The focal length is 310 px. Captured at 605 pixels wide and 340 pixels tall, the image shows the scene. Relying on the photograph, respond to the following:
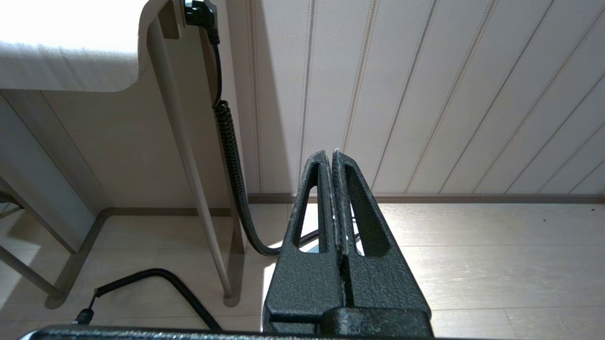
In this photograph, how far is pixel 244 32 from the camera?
62.4 cm

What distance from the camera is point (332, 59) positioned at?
68.1 centimetres

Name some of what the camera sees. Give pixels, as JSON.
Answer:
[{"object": "coiled black cable", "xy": [231, 156]}]

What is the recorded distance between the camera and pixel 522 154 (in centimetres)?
95.3

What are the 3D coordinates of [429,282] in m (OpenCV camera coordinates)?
(0.368, 0.335, 0.900)

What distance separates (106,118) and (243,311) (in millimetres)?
601

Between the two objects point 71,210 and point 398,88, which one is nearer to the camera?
point 398,88

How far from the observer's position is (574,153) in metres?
0.96

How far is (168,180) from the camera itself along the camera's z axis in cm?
91.4

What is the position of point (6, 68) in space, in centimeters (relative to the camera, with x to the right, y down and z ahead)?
(-26.0, -8.7, 26.0)

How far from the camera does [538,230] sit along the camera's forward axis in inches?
40.62

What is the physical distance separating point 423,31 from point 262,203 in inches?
28.04

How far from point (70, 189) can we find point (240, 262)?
53.8cm

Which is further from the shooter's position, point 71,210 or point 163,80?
point 71,210

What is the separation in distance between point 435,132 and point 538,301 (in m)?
0.57

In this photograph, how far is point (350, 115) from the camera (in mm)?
807

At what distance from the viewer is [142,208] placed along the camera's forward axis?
1005 mm

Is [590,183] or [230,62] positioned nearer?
[230,62]
